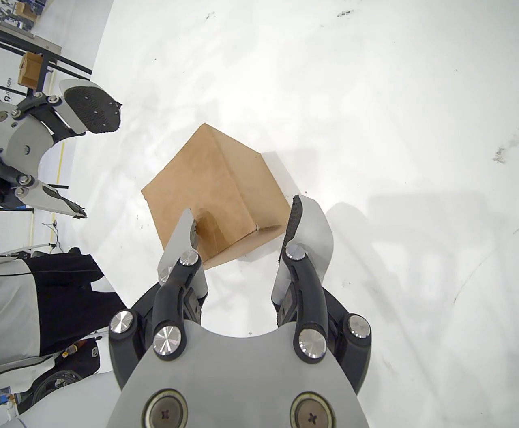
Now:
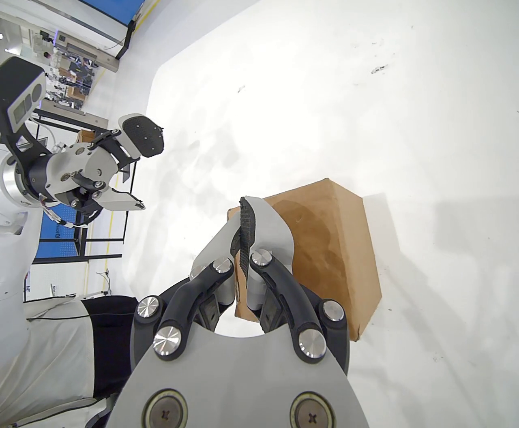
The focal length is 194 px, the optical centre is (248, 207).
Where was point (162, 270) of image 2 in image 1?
[110, 209]
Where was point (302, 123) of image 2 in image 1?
[265, 60]
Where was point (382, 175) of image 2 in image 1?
[329, 119]
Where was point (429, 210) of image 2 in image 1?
[362, 154]
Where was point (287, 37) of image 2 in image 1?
out of view
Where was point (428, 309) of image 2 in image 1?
[347, 241]
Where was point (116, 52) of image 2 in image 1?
out of view
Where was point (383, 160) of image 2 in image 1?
[332, 105]
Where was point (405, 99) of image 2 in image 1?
[363, 47]
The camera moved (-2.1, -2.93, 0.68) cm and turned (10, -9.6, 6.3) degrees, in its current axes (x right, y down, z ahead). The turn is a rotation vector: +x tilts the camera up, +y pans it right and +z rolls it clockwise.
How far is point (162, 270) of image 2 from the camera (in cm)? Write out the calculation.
In image 1: (110, 209)
Lens distortion: small
Corrected for the turn = (110, 209) rotated by (-10, 9.6, -6.3) degrees = (154, 254)
Parallax in y = 254 - 270 = -16 px
Pixels from centre = 254 - 207 = 47 px
Depth = (focal length * move down - pixels from centre * move ahead) / parallax = (194 * (-2.93) - 47 * 0.68) / (-16) = (-568.42 - 31.96) / (-16) = -600.38 / (-16) = 37.5 cm
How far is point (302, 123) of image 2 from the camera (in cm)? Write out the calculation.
In image 1: (265, 60)
Lens distortion: too large to triangulate
Depth by eye: about 20.1 cm
